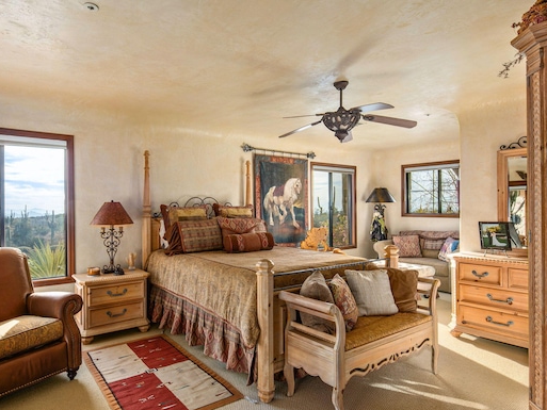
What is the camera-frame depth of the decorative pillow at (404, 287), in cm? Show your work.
Opposite edges: (402, 269), (402, 312)
Physical size parallel to the image plane ~ 34.9 cm
Size in pixels = 312 - 269 = 43 px
Focal length ~ 350 px
Depth = focal length * physical size / size in pixels = 350 * 34.9 / 43 = 284.1 cm
